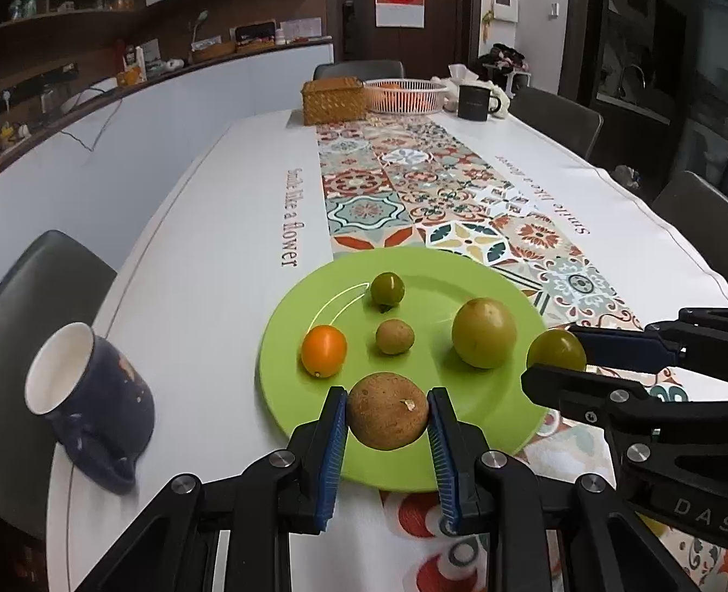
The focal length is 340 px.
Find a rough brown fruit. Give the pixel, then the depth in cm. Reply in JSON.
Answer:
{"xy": [387, 409], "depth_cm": 9.9}

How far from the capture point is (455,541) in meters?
0.15

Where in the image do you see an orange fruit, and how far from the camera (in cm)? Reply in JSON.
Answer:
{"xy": [324, 351], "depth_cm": 22.0}

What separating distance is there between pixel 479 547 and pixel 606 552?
14.5 cm

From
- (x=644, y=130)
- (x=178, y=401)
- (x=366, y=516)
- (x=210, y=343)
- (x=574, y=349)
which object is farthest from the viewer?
(x=644, y=130)

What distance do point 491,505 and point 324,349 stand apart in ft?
0.55

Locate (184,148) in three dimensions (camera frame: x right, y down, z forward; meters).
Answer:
(-0.999, -0.813, 1.522)

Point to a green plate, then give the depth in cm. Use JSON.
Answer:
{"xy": [445, 290], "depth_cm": 28.6}

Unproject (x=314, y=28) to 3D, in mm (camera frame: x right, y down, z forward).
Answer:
(-320, -1565, 1474)

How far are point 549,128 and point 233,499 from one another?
38.77 inches

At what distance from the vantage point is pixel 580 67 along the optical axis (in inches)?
48.71

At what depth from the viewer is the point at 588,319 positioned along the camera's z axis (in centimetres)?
26.3

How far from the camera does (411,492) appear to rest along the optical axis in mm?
175

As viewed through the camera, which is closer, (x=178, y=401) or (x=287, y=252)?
(x=178, y=401)

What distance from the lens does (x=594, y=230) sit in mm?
377

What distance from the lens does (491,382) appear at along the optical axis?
0.22m

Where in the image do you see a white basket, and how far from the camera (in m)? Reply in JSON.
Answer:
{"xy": [404, 93], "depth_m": 0.749}

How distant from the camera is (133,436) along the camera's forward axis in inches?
7.16

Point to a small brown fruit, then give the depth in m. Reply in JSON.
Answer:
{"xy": [393, 336], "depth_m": 0.234}

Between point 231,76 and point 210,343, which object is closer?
point 210,343

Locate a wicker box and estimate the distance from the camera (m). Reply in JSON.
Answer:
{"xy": [333, 100], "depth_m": 0.722}

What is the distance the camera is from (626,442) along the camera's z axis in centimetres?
6.7

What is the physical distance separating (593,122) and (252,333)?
849mm
